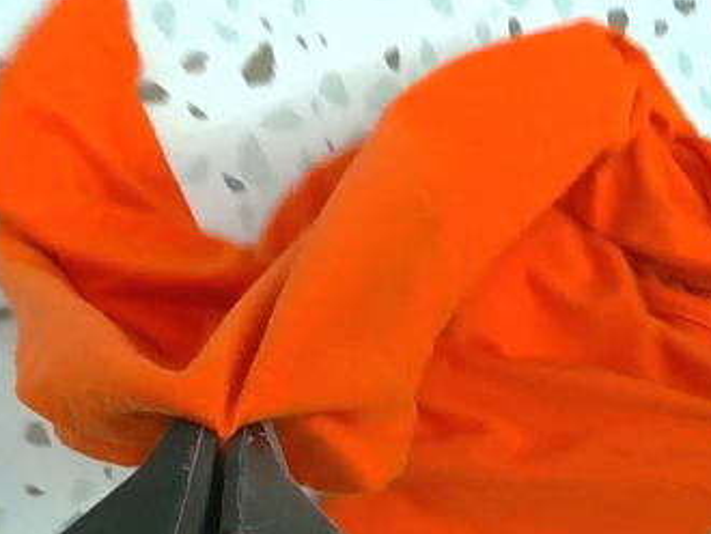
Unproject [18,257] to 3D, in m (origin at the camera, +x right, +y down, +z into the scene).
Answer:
(-0.129, -0.004, 0.310)

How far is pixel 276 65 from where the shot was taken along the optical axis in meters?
0.41

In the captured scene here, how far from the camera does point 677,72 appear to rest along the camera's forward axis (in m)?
0.52

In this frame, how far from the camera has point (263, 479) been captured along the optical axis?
4.08 inches

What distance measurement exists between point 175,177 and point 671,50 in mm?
323

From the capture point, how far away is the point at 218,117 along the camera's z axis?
388 mm

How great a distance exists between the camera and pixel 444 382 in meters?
0.36

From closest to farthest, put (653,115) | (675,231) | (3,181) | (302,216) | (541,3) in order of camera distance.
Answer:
(3,181) < (302,216) < (675,231) < (653,115) < (541,3)

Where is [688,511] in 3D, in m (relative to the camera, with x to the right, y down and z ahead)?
(0.128, 0.095, 0.334)

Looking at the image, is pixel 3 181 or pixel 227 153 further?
pixel 227 153

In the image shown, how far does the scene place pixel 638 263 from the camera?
1.367ft

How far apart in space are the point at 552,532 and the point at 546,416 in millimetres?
46

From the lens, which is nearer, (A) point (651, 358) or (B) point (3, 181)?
(B) point (3, 181)

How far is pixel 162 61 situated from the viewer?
38.4 centimetres

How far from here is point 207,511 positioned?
97mm

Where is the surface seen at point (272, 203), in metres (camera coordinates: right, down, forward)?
(-0.039, -0.029, 0.388)

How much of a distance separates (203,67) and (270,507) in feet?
1.07

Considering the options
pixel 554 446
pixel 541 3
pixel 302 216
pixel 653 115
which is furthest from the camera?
pixel 541 3

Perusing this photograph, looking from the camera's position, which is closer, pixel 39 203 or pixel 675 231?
pixel 39 203

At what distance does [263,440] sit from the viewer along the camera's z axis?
0.394ft

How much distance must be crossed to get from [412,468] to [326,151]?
15.7cm

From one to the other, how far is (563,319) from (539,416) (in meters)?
0.06

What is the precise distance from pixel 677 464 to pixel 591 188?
5.39 inches
